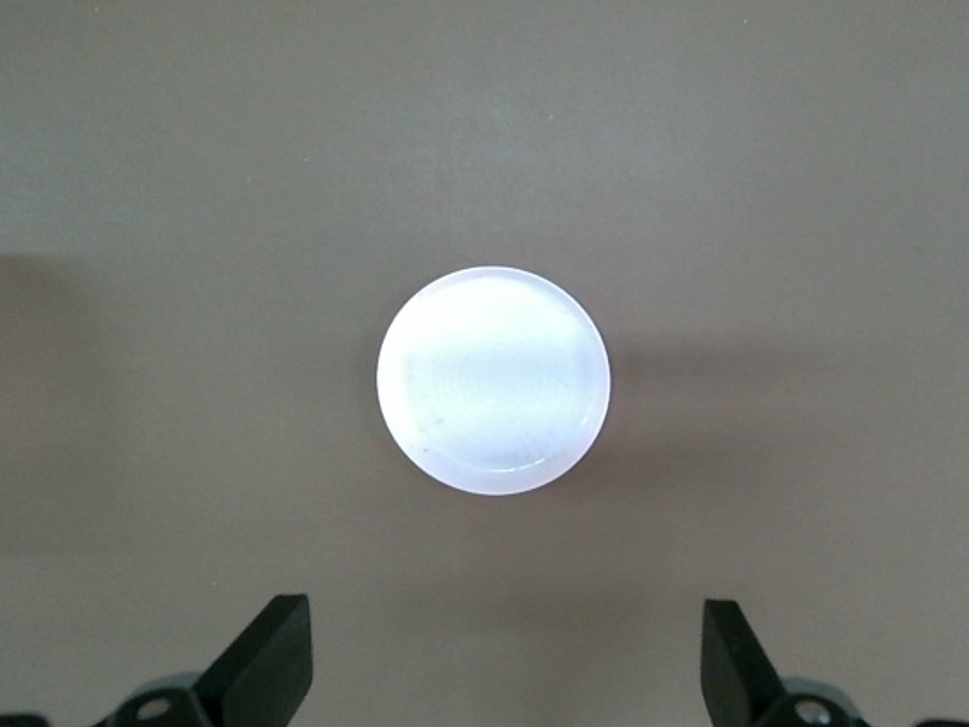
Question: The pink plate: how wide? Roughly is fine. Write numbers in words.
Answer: One hundred eighty-six millimetres

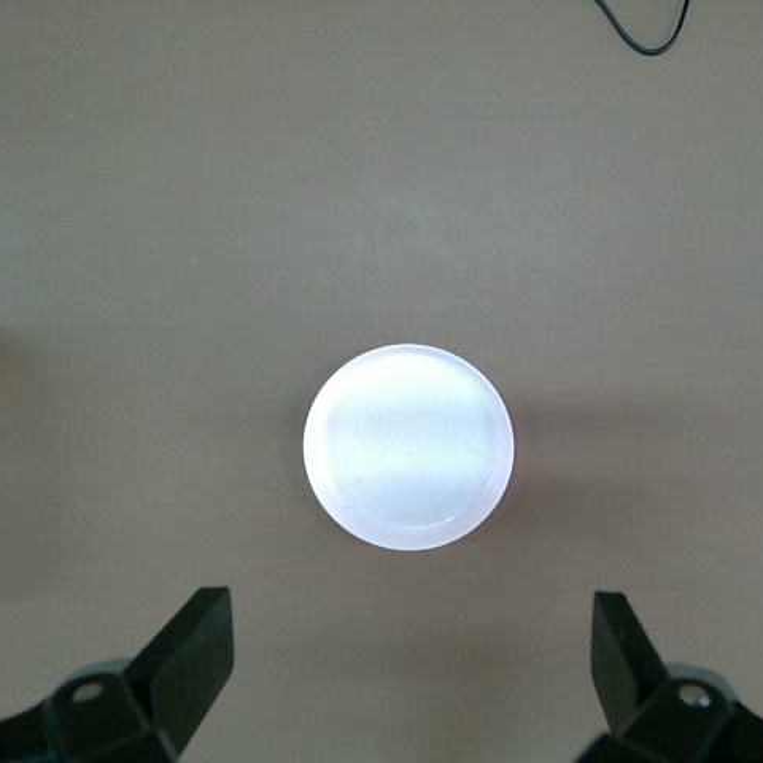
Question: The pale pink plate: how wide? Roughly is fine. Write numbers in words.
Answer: One hundred eighty-five millimetres

